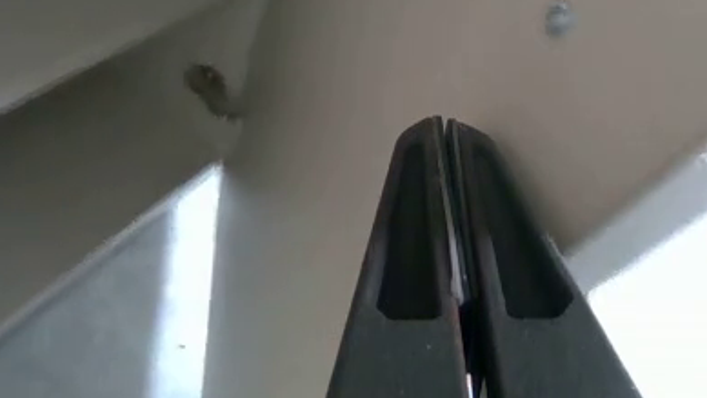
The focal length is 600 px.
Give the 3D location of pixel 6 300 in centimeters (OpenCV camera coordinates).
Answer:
(-30.1, 8.8, 54.6)

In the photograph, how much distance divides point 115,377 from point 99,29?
0.402 meters

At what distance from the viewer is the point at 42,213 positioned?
1.954 feet

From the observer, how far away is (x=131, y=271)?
0.718 metres

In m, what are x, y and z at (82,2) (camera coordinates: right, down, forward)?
(-0.181, -0.132, 0.407)

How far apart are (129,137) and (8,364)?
25.5 centimetres

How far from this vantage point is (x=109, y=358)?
66.3 cm

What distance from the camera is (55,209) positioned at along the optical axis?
23.67 inches

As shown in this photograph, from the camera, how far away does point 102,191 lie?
2.062 feet

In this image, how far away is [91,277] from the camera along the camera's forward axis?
2.295ft

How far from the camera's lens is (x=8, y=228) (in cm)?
57.6

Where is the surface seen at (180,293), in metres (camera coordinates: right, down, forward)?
(-0.202, 0.110, 0.725)

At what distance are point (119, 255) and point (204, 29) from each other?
30.5 centimetres

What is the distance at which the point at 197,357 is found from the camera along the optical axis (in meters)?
0.705

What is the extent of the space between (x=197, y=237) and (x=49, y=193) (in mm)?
197

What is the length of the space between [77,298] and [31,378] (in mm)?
91

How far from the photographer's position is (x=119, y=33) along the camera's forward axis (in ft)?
1.328

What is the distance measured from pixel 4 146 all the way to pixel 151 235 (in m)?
0.197
